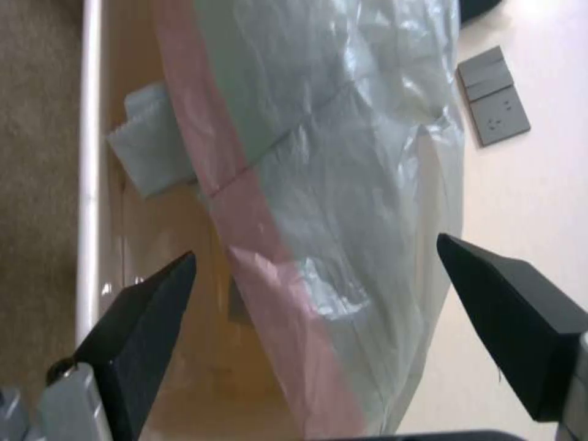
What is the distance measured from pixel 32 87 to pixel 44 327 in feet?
0.982

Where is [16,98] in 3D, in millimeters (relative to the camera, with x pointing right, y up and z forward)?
(-447, 148, 470)

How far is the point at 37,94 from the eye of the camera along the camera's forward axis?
0.497 metres

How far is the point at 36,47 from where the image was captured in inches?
19.99

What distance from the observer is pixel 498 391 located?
499mm

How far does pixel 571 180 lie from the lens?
20.82 inches

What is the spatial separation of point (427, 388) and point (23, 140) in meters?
0.760

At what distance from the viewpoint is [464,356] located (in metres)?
0.535

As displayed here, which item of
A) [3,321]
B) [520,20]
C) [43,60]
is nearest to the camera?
[3,321]

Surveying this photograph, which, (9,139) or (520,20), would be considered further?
(520,20)

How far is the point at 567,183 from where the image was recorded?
0.531m

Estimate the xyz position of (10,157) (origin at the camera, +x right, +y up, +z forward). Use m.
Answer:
(-0.438, 0.074, 0.450)

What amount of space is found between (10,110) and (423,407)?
0.791 m

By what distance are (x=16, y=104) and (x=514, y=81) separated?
930 millimetres

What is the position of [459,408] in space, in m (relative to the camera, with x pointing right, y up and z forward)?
(0.289, -0.246, 0.518)

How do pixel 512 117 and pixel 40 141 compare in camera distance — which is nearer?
pixel 40 141

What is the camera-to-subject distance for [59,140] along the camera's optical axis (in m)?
0.515

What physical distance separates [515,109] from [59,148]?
87.7 centimetres

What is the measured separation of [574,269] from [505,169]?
6.81 inches

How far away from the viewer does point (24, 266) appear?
1.453 ft

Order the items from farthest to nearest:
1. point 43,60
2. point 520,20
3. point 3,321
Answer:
1. point 520,20
2. point 43,60
3. point 3,321

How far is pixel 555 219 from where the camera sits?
20.64 inches

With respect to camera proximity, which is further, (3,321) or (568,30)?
(568,30)
